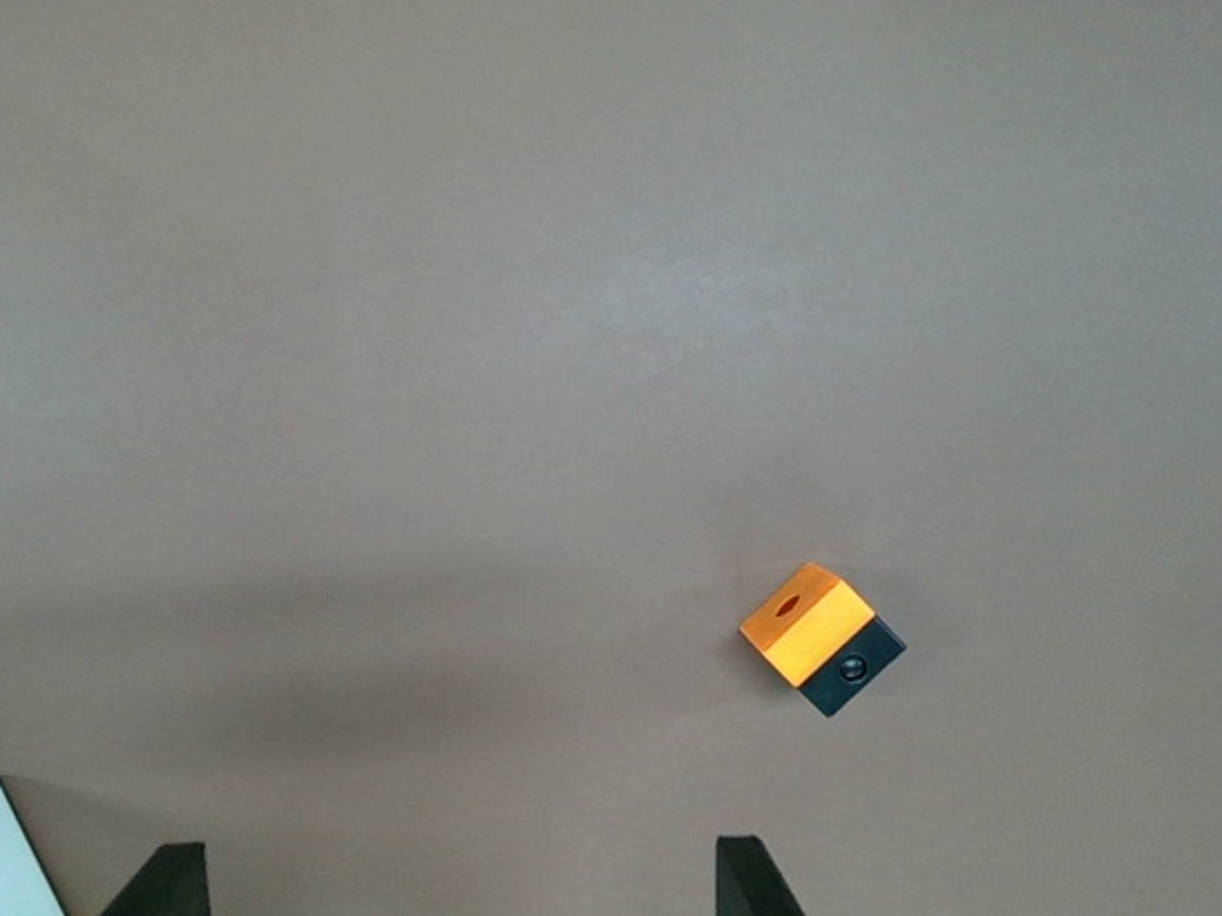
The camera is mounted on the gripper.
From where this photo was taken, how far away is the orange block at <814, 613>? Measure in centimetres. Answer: About 56.5 centimetres.
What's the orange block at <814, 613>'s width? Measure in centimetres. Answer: About 7.0 centimetres.
